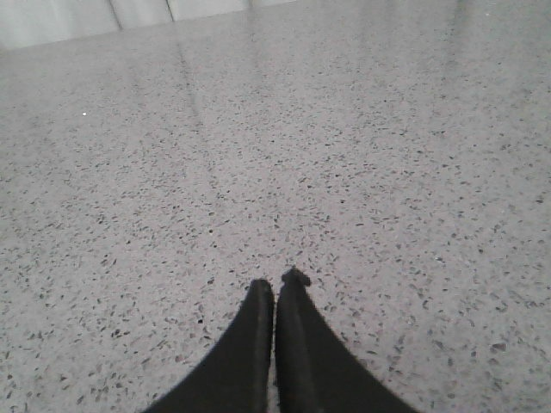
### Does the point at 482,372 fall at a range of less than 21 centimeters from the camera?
yep

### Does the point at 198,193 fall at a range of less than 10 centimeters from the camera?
nope

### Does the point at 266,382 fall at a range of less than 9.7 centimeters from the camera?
yep

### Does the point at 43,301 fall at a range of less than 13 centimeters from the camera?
nope

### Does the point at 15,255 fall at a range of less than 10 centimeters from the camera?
nope

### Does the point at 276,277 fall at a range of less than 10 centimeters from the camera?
nope

